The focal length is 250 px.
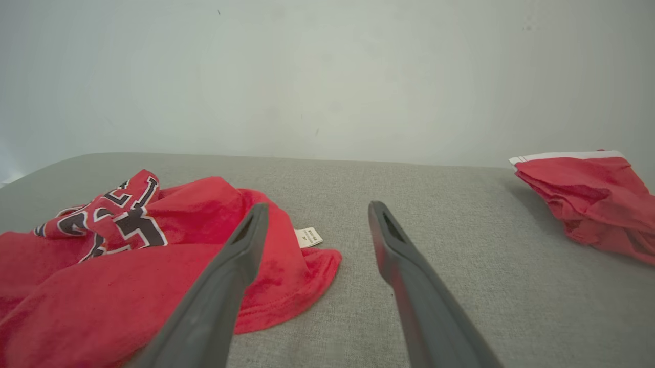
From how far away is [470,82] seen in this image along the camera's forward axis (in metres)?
0.48

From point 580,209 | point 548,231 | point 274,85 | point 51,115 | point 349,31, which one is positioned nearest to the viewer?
point 580,209

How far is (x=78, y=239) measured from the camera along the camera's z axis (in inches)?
8.75

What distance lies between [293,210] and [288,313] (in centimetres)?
13.8

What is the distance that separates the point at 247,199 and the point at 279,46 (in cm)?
38.8

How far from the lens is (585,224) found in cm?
23.2

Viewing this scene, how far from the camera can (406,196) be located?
331mm

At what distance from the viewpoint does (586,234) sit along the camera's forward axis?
0.24 m

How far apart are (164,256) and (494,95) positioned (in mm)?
597

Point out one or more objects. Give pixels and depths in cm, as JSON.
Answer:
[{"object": "hem", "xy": [307, 265], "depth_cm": 21.8}]

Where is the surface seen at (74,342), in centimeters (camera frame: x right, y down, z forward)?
(-16.4, 9.1, 15.1)

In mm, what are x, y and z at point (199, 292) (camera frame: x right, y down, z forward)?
(-36, 25, 69)

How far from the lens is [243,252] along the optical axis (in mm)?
85

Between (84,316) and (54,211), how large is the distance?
27.4 cm

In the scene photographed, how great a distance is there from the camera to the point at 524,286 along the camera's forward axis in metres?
0.21

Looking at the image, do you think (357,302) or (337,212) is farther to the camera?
(337,212)

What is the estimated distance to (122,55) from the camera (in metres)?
0.56

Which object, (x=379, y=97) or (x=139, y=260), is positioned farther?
(x=379, y=97)
